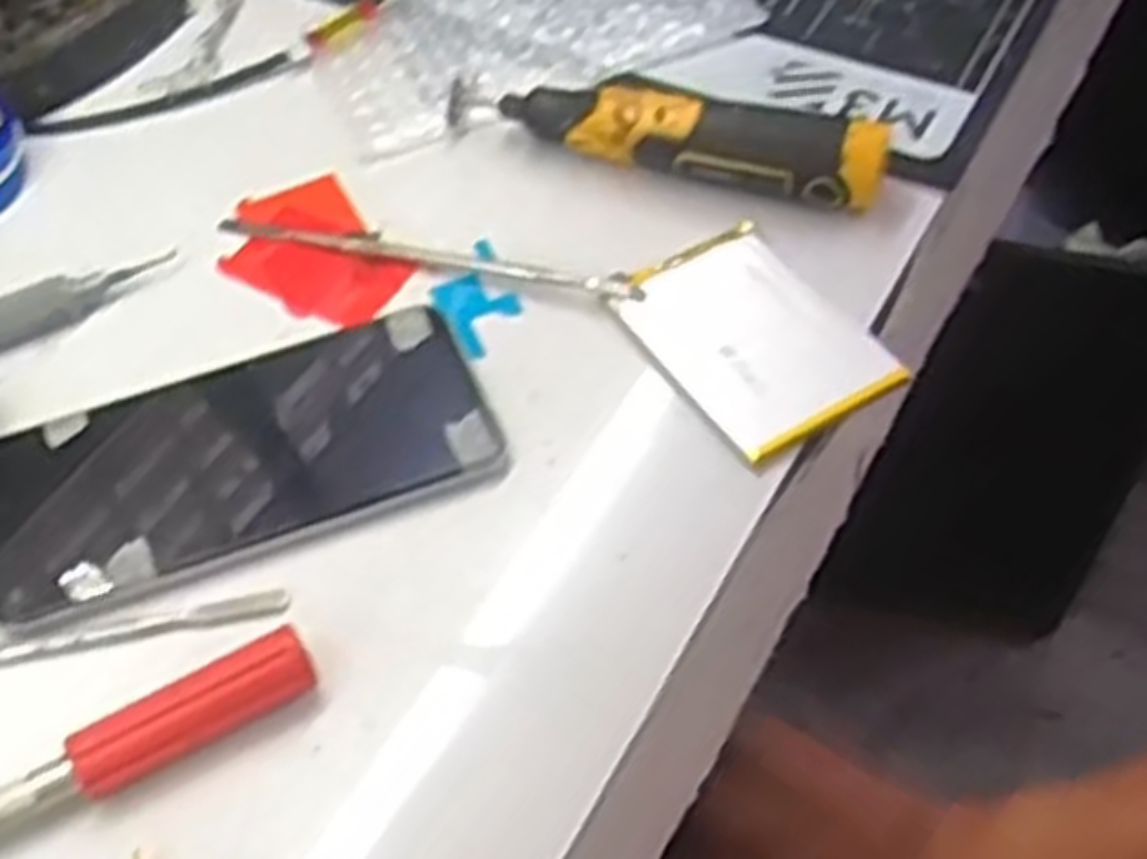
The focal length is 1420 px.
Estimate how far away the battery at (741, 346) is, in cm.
46.6
